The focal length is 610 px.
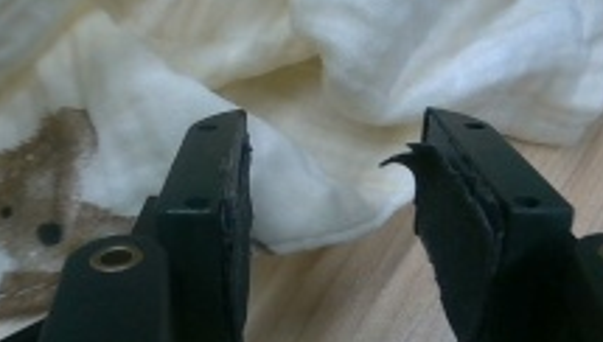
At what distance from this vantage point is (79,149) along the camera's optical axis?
4.38 inches

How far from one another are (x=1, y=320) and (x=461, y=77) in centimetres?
9.7

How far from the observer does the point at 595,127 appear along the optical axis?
16.0 cm

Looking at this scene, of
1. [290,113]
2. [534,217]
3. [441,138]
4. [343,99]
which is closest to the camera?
[534,217]

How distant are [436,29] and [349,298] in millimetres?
59

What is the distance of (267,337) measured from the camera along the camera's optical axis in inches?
4.89

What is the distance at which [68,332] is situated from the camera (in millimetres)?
61

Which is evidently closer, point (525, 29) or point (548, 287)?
point (548, 287)

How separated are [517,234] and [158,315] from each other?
0.043m

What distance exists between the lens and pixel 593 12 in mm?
140

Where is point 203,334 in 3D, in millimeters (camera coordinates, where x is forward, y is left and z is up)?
(77, 13, -21)

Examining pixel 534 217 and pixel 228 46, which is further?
pixel 228 46

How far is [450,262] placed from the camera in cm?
8.8

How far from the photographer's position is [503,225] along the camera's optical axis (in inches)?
2.92

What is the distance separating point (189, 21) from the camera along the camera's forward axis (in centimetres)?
13.3

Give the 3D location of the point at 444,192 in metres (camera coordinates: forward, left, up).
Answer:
(0.090, -0.021, -0.003)

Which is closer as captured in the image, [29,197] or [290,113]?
[29,197]

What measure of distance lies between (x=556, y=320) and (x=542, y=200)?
0.015 meters

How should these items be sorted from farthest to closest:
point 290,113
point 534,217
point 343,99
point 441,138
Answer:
point 290,113
point 343,99
point 441,138
point 534,217

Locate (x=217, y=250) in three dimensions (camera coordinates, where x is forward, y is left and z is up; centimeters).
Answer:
(7.5, 1.0, -1.0)

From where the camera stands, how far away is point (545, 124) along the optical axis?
14.7 cm

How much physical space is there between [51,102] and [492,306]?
0.086 meters

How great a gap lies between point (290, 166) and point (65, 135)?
42 mm
